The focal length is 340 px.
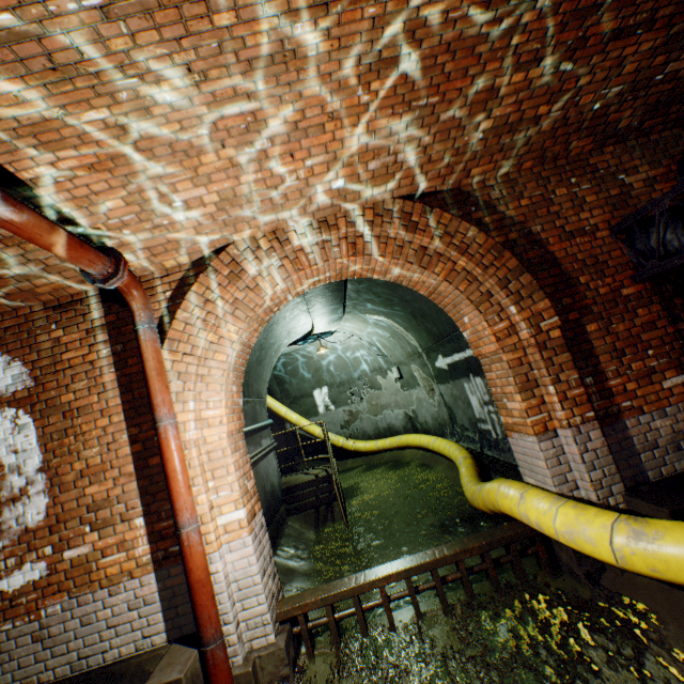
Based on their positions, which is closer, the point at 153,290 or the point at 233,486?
the point at 233,486

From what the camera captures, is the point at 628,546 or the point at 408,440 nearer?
the point at 628,546

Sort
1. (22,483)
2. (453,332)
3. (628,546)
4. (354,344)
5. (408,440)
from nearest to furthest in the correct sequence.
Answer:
(628,546)
(22,483)
(453,332)
(408,440)
(354,344)

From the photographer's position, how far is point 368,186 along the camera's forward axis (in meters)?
3.71

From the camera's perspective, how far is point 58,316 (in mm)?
3846

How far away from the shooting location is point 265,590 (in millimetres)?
3520

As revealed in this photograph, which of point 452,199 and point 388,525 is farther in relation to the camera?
point 388,525

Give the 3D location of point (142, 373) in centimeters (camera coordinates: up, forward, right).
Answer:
(-35, 375, -219)

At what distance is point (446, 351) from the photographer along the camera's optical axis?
746cm

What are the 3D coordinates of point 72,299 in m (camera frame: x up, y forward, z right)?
(0.48, 3.88, -3.06)

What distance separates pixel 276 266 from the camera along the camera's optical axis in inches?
156

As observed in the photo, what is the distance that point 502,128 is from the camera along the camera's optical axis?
11.6ft

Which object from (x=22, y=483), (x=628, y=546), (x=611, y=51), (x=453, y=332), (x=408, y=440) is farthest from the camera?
(x=408, y=440)

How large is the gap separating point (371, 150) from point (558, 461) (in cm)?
376

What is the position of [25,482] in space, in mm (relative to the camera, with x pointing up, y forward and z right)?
(-1462, 3557, -3295)

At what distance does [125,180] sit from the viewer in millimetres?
2859

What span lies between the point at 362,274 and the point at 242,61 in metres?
2.66

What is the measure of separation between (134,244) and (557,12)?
13.6ft

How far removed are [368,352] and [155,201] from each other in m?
9.44

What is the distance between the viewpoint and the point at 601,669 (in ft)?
8.58

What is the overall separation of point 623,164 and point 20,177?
6.18m

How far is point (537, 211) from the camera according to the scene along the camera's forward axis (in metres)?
4.09

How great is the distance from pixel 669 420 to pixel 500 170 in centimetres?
335
